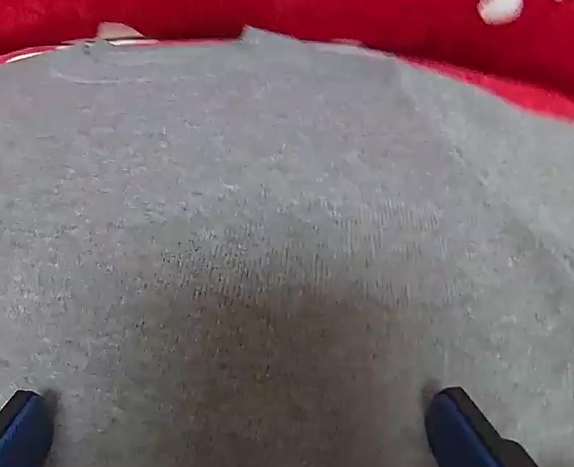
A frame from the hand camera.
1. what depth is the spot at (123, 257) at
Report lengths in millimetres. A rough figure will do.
145 millimeters.
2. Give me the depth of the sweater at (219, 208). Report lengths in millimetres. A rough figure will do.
165 millimeters.
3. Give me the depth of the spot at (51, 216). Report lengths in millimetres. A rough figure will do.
157 millimeters.
